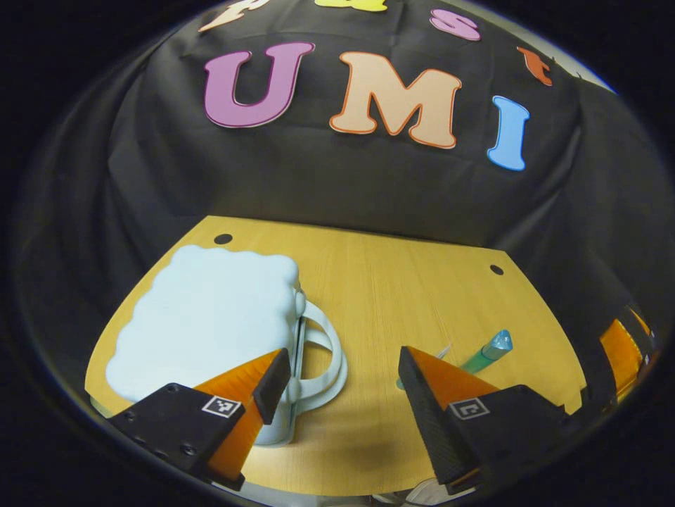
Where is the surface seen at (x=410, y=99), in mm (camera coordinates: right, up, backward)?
(168, 418, -397)

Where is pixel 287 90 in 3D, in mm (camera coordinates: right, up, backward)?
(-125, 436, -390)

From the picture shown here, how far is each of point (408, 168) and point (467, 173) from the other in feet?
0.601

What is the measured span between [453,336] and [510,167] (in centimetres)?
58.7

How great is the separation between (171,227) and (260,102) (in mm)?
594

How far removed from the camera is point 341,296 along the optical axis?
465 millimetres

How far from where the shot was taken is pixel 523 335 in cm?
37.7

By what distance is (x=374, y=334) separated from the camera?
38.8cm

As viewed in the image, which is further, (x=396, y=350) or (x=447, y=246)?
(x=447, y=246)

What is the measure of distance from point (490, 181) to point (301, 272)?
2.043ft

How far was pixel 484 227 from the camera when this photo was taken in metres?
0.647

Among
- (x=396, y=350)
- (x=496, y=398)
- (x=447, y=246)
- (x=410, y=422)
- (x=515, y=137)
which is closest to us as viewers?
(x=496, y=398)

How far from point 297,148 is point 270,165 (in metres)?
0.095

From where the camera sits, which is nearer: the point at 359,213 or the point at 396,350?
the point at 396,350

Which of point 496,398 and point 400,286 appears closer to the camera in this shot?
point 496,398

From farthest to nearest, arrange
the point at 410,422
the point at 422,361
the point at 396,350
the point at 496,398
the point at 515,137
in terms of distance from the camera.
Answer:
the point at 515,137
the point at 396,350
the point at 410,422
the point at 422,361
the point at 496,398

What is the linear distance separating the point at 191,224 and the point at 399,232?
0.723 meters

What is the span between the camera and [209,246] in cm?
55.5

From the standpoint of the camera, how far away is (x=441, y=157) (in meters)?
0.504

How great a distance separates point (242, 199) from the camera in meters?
0.630

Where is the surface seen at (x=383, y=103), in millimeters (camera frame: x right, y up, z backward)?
(102, 401, -413)

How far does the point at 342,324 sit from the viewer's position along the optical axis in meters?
0.403

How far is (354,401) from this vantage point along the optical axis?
269 millimetres
